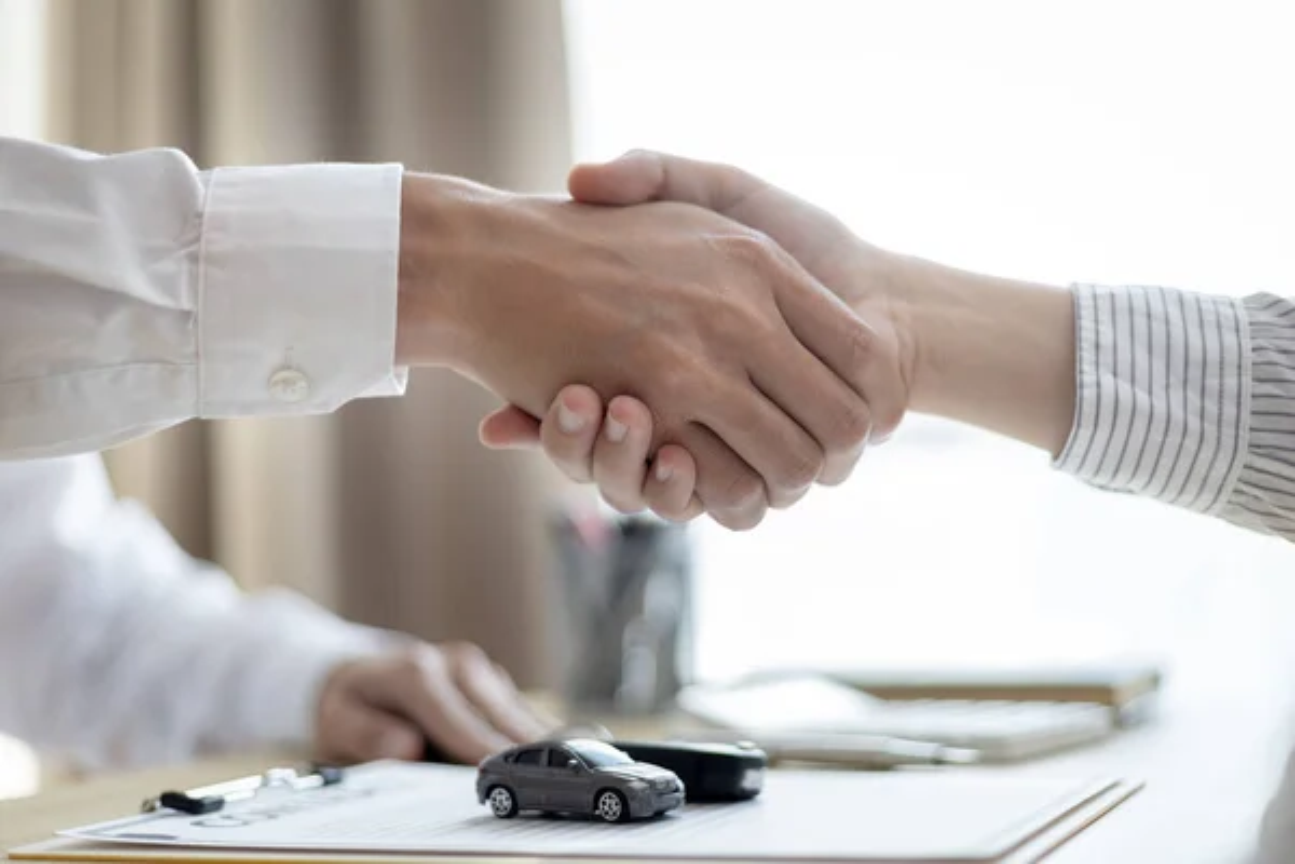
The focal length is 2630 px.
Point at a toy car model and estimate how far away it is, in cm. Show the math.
Pixel: (577, 783)
Edge pixels: (478, 774), (683, 789)
Span in pixels = sqrt((683 - 478)**2 + (789 - 774)**2) = 206 px
Physical span ~ 6.2 cm
Distance from the camera = focal length * physical span / span in pixels = 2630 * 6.2 / 206 = 79.2 cm
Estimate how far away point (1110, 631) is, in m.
1.70
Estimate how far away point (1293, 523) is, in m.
1.01
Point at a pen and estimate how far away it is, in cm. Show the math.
Pixel: (849, 750)
Edge pixels: (689, 737), (978, 759)
Span in pixels = sqrt((978 - 689)**2 + (759 - 737)**2) = 290 px
Physical span ~ 10.8 cm
Distance from the camera = focal length * physical span / span in pixels = 2630 * 10.8 / 290 = 97.9 cm
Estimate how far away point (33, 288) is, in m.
0.91
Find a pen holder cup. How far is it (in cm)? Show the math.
Pixel: (624, 612)
Edge pixels: (622, 519), (626, 713)
Span in pixels = sqrt((626 - 622)**2 + (713 - 519)**2) = 194 px
Physical span ~ 9.4 cm
Distance from the camera = focal length * physical span / span in pixels = 2630 * 9.4 / 194 = 127.4 cm
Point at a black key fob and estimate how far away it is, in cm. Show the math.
Pixel: (704, 767)
Edge pixels: (609, 741), (762, 780)
Span in pixels = sqrt((762 - 609)**2 + (780 - 741)**2) = 158 px
Physical span ~ 5.0 cm
Distance from the camera = focal length * physical span / span in pixels = 2630 * 5.0 / 158 = 83.2 cm
